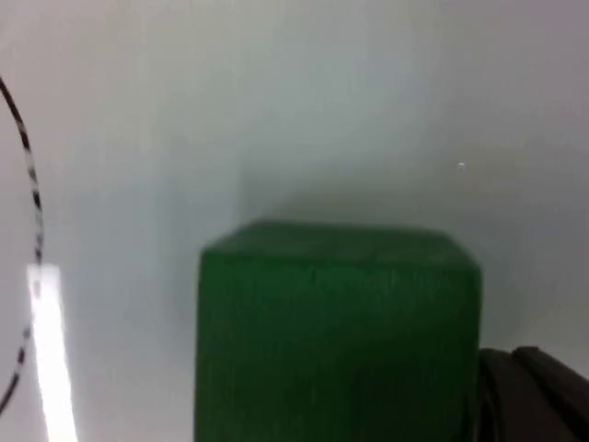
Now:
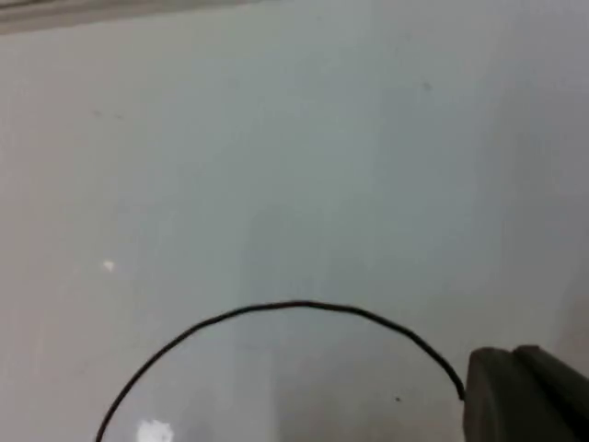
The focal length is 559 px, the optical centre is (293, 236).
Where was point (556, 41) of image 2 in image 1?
out of view
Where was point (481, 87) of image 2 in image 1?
out of view
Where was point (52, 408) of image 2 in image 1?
out of view
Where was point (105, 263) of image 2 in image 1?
out of view
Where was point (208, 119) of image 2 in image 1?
out of view
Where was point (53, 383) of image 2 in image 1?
out of view
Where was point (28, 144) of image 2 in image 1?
out of view
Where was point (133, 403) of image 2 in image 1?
out of view
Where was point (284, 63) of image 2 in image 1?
out of view
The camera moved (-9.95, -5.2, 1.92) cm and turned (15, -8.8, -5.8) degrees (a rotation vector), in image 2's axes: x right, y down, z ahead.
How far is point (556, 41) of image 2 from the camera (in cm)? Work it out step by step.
In image 1: out of view, so can't triangulate
Depth ≈ 16.0 cm
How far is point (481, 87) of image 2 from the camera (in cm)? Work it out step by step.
In image 1: out of view, so can't triangulate
Depth ≈ 16.5 cm
